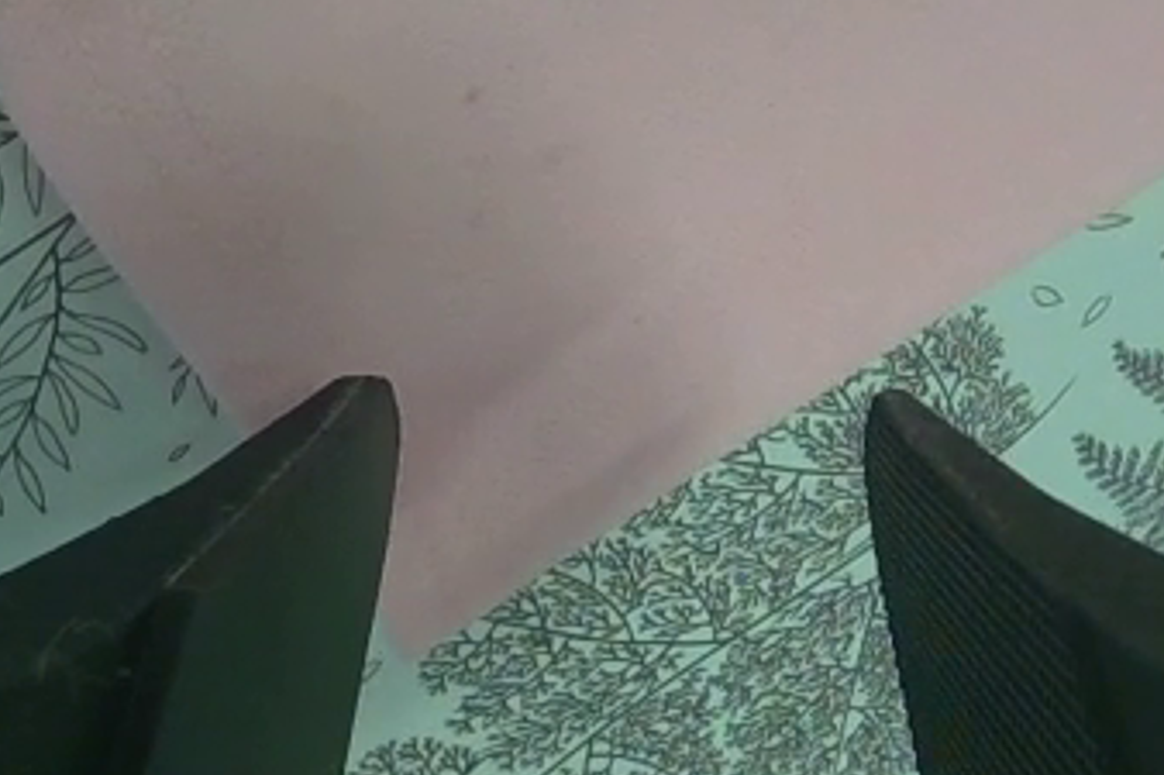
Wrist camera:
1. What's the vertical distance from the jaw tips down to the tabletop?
about 3.5 centimeters
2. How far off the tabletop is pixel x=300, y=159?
about 0.0 centimeters
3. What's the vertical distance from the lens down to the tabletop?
about 15.4 centimeters
